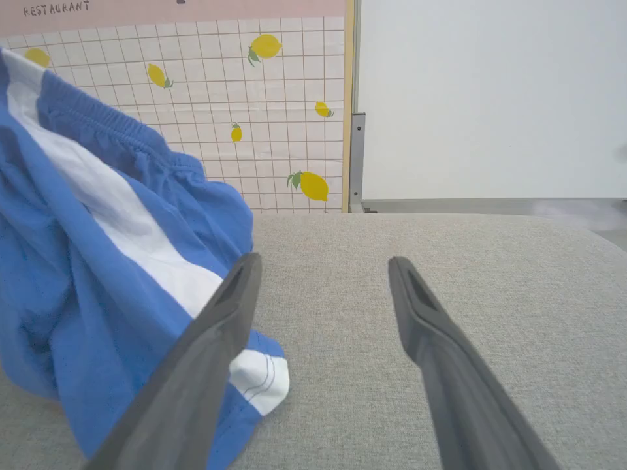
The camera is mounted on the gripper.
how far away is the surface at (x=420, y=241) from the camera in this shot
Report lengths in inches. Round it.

Approximately 14in.

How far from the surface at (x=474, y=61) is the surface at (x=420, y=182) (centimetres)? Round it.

Best guess: 38cm.

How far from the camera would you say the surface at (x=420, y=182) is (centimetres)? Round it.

The depth is 108cm.

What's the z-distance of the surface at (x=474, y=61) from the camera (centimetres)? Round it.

About 89cm from the camera.

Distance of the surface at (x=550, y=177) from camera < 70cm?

Nope

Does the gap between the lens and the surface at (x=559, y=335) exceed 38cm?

Nope

